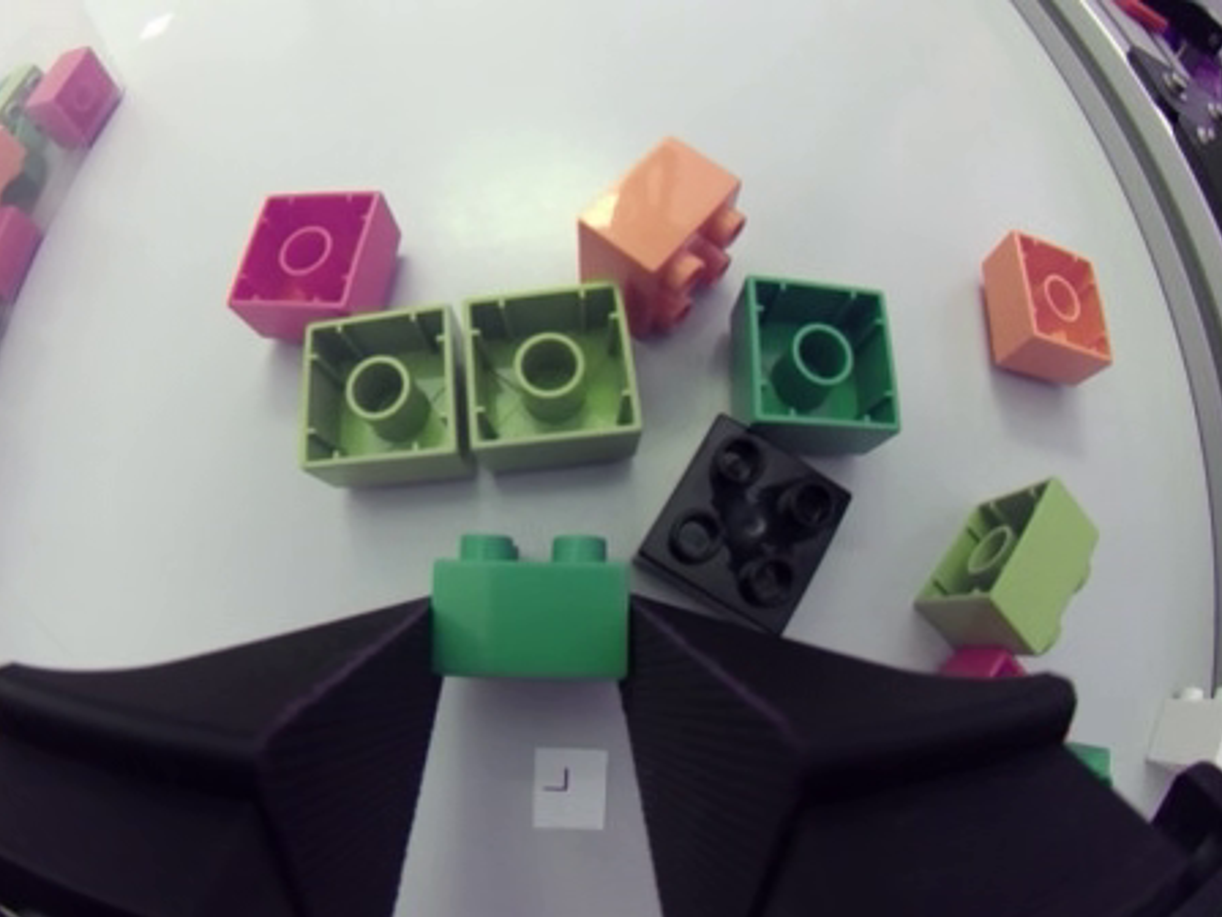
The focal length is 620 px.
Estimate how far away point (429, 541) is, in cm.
13.2
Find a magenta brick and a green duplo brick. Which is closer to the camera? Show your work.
Magenta brick: pixel (309, 260), depth ≈ 13.7 cm
Green duplo brick: pixel (533, 607), depth ≈ 9.3 cm
Comparison: 9.3 < 13.7
Closer: green duplo brick
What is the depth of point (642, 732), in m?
0.08
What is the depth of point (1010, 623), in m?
0.09
